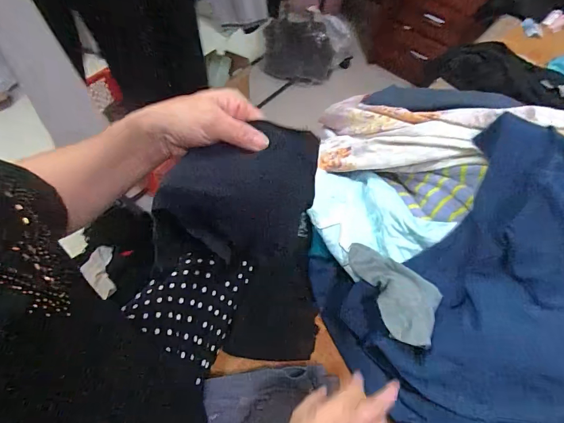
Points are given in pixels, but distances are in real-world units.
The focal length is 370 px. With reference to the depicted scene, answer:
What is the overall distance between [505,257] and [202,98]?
17.88 inches

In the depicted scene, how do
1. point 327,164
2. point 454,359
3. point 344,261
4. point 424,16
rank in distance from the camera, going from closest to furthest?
point 454,359 < point 344,261 < point 327,164 < point 424,16

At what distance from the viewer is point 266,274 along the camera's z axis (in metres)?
0.665

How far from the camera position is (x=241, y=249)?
2.173 feet

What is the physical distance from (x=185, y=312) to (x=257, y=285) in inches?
5.45

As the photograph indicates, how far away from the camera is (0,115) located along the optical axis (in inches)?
26.92

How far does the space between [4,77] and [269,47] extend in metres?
1.062

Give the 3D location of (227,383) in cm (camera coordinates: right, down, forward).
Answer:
(-8.3, 26.2, 56.2)

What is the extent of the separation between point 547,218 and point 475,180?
10.6cm

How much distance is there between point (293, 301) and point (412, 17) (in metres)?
1.349

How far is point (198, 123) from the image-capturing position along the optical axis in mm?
345

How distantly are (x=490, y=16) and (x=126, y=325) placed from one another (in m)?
1.495

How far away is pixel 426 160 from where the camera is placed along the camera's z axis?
0.600m

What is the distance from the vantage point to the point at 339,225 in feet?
2.106

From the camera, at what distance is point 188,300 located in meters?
0.582

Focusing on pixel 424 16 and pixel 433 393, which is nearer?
pixel 433 393

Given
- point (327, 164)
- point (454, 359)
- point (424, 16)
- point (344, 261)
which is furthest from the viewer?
point (424, 16)

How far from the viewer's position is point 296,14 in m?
1.446

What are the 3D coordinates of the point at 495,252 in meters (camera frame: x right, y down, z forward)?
(0.302, 0.058, 0.520)

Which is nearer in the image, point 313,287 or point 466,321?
point 466,321

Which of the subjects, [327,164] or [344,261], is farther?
[327,164]

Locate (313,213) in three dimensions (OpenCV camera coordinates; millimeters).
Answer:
(56, 4, 653)

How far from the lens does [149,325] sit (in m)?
0.553
